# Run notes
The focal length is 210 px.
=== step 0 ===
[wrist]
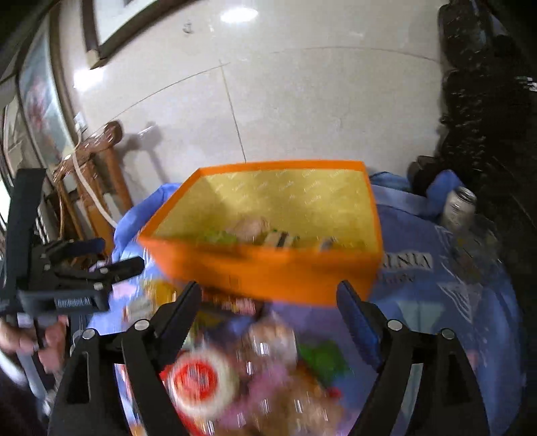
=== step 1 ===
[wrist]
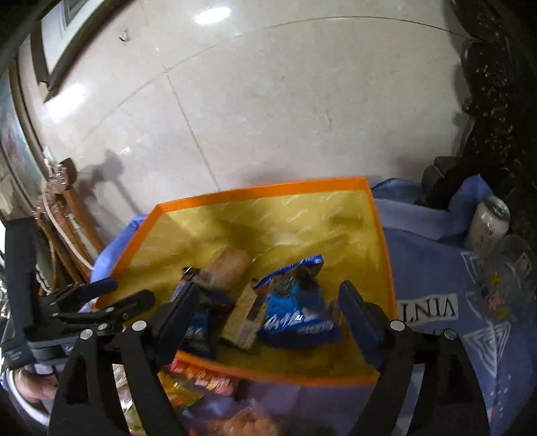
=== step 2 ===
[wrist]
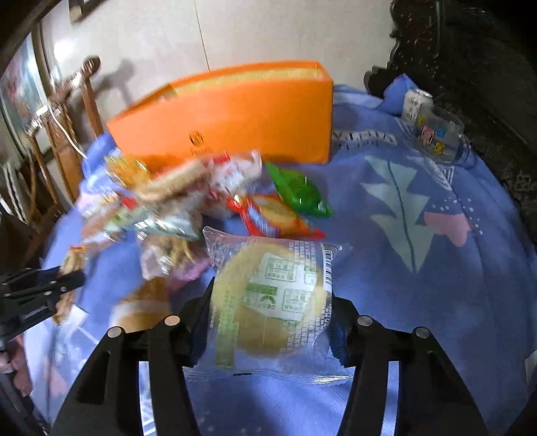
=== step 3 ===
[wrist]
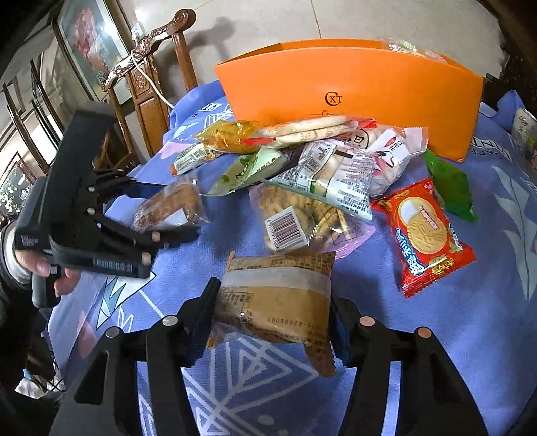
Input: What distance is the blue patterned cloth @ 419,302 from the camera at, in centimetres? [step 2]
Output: About 13.3 cm
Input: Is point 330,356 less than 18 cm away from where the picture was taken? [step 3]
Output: Yes
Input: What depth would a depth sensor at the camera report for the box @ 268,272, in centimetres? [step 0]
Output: About 22.8 cm
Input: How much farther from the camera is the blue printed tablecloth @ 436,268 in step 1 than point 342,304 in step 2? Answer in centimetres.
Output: 11.9 cm
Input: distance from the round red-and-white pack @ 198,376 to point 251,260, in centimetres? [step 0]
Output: About 13.7 cm
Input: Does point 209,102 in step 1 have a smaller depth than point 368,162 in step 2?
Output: No
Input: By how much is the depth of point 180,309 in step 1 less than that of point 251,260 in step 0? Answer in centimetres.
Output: 13.3 cm
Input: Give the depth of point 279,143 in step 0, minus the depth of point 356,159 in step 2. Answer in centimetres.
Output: 19.4 cm
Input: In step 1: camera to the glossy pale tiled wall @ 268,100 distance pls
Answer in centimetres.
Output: About 27.2 cm
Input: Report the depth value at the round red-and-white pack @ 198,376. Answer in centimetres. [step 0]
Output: About 15.5 cm
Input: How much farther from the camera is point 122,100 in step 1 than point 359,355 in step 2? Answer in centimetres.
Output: 21.6 cm
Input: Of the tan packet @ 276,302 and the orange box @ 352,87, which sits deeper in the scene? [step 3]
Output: The orange box
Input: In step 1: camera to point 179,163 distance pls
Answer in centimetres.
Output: About 38.0 cm
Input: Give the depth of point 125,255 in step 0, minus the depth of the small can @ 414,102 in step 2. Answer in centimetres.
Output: 17.8 cm
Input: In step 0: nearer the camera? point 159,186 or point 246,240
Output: Point 246,240
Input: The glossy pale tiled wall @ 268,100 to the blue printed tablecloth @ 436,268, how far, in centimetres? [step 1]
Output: About 34.2 cm
